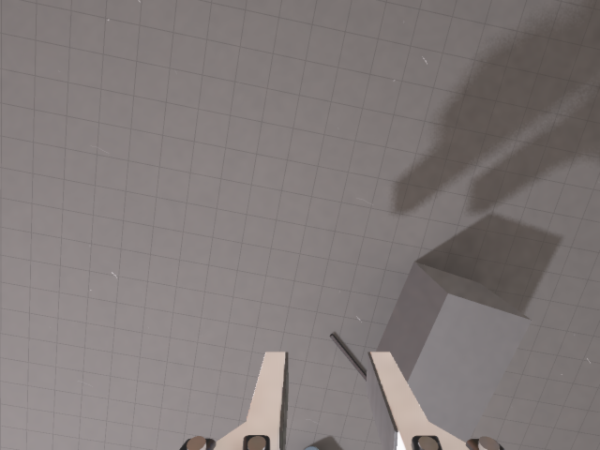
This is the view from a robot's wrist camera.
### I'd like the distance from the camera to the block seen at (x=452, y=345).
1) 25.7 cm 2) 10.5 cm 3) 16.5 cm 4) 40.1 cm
3

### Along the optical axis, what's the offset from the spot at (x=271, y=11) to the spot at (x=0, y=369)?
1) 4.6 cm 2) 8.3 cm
1

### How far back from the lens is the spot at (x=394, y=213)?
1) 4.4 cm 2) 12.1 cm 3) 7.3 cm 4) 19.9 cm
4

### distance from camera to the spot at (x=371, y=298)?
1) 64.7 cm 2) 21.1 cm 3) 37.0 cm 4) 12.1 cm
2

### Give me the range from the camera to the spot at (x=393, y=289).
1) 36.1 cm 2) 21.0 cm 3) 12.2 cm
2

